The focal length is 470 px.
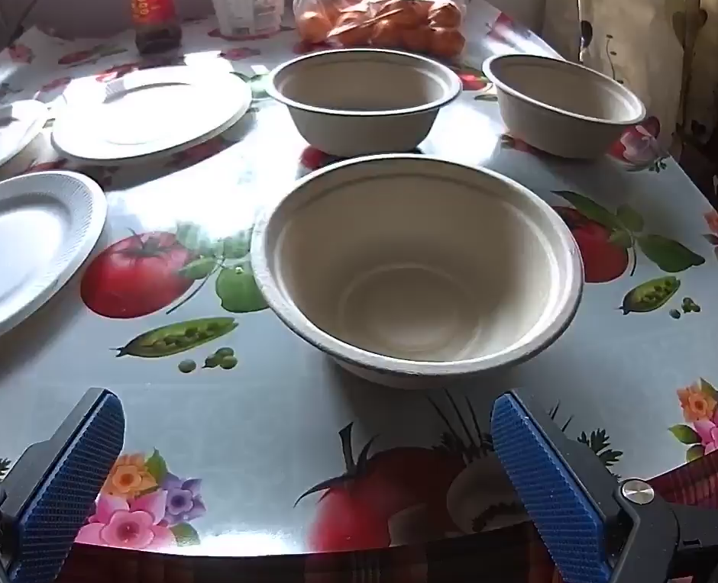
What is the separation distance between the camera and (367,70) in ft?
1.11

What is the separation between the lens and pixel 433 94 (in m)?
0.31

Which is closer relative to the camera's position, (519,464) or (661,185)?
(519,464)

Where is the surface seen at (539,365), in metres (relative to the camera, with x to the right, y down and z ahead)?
(0.080, 0.033, 0.196)

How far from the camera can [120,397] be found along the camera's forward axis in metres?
0.18

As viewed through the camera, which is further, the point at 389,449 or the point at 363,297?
the point at 363,297

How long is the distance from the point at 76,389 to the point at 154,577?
94 millimetres

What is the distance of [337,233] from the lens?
8.65 inches

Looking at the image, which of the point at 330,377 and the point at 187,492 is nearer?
the point at 187,492

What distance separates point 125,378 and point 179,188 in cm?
14.9

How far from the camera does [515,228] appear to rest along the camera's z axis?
0.21 m

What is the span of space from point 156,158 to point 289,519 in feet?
0.86

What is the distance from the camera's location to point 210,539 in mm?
139

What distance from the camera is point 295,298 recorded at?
18.1 cm

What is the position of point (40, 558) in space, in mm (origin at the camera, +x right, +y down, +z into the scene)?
(-54, 49, 59)

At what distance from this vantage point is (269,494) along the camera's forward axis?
0.15 m

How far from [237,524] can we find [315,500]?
28 millimetres

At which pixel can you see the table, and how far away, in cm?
(276,398), 18.4 cm
